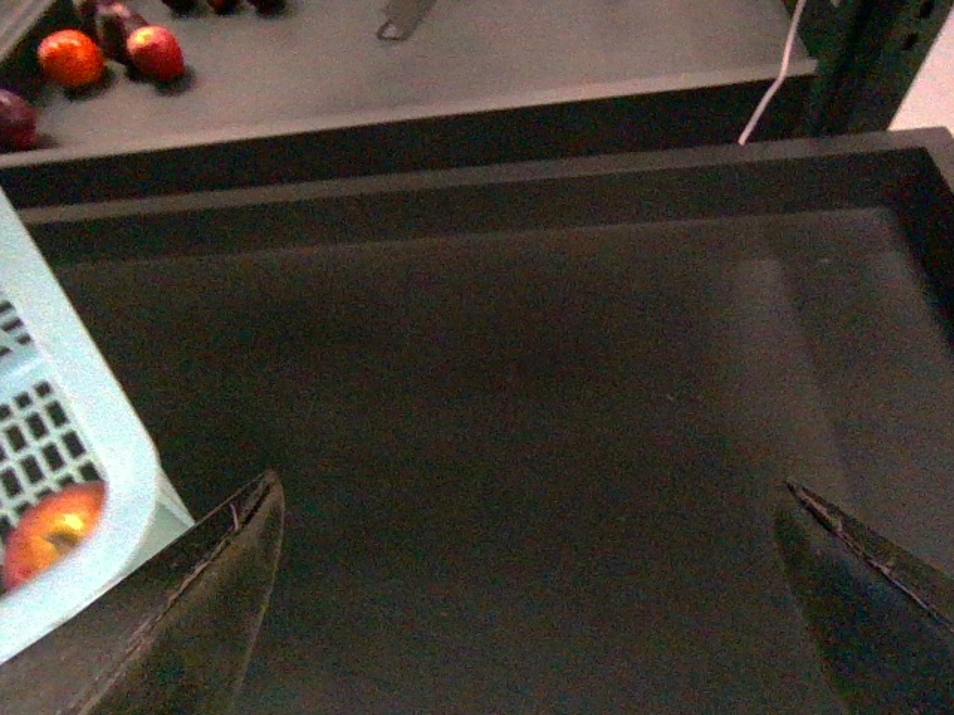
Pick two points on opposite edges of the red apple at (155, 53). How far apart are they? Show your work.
True size ≈ 7.3 cm
Endpoints: (133, 61), (179, 46)
Size in the image = √((179 − 133)² + (61 − 46)²) = 48 px
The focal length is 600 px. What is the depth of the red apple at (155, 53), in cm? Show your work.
Distance = focal length × true size ÷ size in the image = 600 × 7.3 ÷ 48 = 91.2 cm
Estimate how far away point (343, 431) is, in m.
0.515
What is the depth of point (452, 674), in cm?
39.7
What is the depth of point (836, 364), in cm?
48.8
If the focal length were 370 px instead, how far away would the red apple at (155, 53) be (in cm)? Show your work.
Distance = focal length × true size ÷ size in the image = 370 × 7.3 ÷ 48 = 56.3 cm
